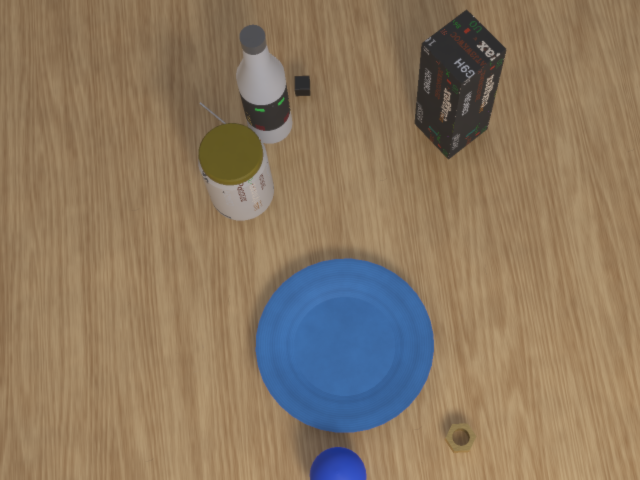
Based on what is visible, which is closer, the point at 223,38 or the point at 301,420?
the point at 301,420

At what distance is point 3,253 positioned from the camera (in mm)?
1395

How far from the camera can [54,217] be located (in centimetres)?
140.9

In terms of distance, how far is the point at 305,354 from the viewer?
132.8cm

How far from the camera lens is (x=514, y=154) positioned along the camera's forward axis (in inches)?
55.47

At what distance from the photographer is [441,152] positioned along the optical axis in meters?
1.41

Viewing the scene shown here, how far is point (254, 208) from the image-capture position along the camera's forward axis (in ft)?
4.47

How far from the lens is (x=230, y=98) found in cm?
145.5

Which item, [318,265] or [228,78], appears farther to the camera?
[228,78]

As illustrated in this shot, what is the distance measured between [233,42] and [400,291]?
0.43 metres

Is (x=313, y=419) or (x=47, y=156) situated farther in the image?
(x=47, y=156)

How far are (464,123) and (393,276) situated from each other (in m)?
0.21

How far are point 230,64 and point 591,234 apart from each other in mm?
538

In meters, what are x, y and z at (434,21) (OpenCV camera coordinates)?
(0.159, -0.304, 1.480)

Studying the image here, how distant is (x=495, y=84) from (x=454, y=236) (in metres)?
0.20

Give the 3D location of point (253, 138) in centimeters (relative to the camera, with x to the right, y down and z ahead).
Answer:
(-8.0, -12.3, 128.9)

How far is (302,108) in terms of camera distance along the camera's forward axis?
4.742ft
